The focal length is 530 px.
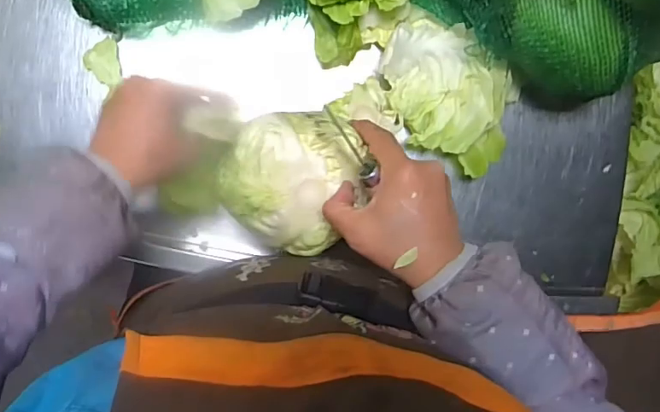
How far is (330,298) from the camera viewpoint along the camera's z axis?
0.344 m

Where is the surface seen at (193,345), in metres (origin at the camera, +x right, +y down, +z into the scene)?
(-0.066, 0.074, 0.260)

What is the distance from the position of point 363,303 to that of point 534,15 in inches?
11.28

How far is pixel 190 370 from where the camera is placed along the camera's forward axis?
0.776 ft

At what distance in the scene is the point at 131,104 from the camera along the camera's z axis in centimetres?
33.3

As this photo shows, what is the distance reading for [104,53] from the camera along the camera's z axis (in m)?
0.466

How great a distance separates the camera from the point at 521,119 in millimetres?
537

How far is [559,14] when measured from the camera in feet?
1.357

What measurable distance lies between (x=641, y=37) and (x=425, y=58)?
221mm

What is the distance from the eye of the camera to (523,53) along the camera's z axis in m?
0.460

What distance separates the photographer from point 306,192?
38.8 centimetres

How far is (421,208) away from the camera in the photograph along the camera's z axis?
35.8 cm

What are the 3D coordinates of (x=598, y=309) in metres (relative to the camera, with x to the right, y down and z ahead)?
(0.304, 0.128, 0.528)

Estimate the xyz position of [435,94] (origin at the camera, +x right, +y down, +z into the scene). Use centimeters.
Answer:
(10.5, -10.4, 50.2)
